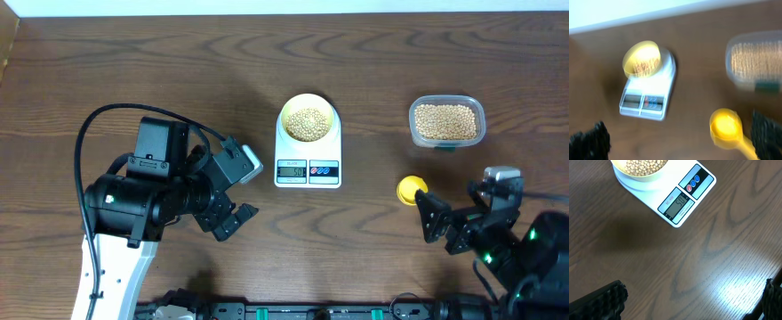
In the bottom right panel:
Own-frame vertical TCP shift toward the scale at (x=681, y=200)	Up.
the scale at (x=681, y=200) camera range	324 mm.
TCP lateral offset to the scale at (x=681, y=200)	32 mm to the left.
